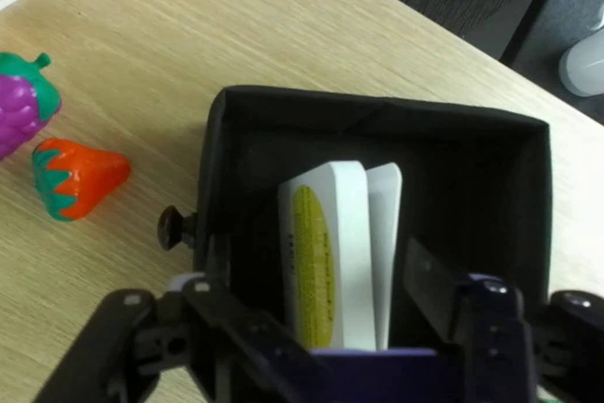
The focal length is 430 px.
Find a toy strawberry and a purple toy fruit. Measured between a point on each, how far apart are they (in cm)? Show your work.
Toy strawberry: at (79, 171), depth ≈ 21.7 cm
Purple toy fruit: at (4, 101), depth ≈ 21.2 cm
Difference across the image ≈ 4.9 cm
Depth difference = 21.7 - 21.2 = 0.5 cm
Total distance = sqrt(difference across the image^2 + depth difference^2) = sqrt(4.9^2 + 0.5^2) = 4.9 cm
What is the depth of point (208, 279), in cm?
12.4
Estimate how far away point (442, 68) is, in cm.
27.7
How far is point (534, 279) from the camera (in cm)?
21.4
